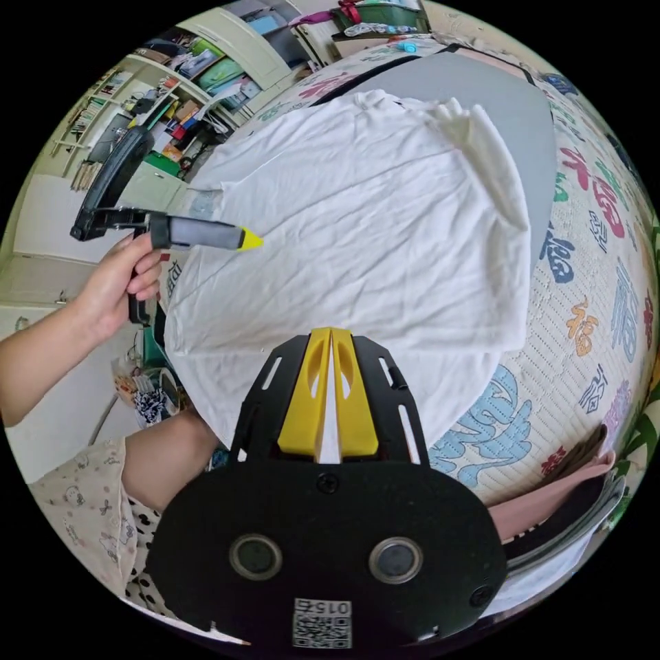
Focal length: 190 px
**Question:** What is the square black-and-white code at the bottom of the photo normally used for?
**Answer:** It is scanned with a camera to read stored information, such as an identifier or a link.

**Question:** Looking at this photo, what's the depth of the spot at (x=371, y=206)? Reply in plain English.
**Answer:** Somewhere near 8.4 inches.

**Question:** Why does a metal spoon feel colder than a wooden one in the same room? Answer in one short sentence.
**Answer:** Metal conducts heat away from your hand faster than wood does.

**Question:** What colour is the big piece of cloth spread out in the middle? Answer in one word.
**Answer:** White

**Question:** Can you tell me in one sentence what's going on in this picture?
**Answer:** A round fisheye view shows a black gripper with yellow tips over a crumpled white cloth on a patterned bedspread, while a person's hand holds a similar device on the left and cluttered shelves stand behind.

